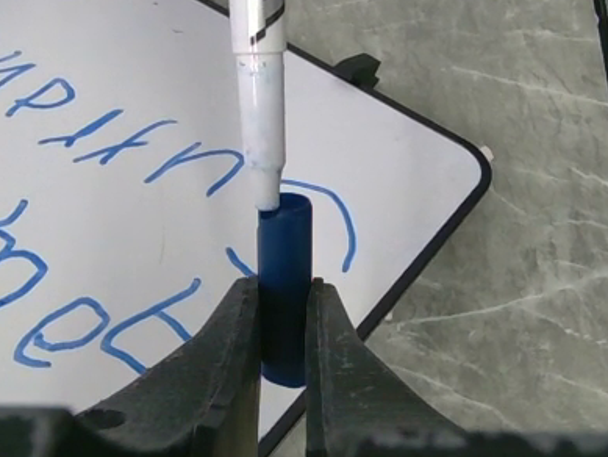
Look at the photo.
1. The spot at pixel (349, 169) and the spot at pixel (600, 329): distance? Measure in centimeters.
~15.5 cm
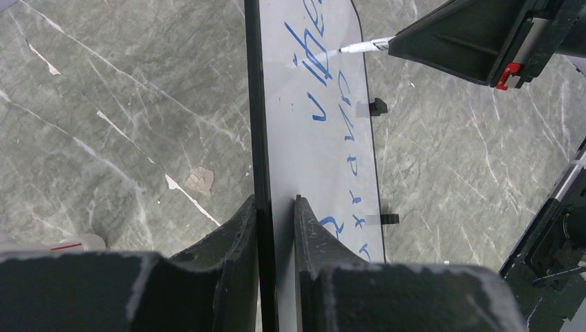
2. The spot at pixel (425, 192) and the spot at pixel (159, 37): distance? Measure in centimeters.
~41.9 cm
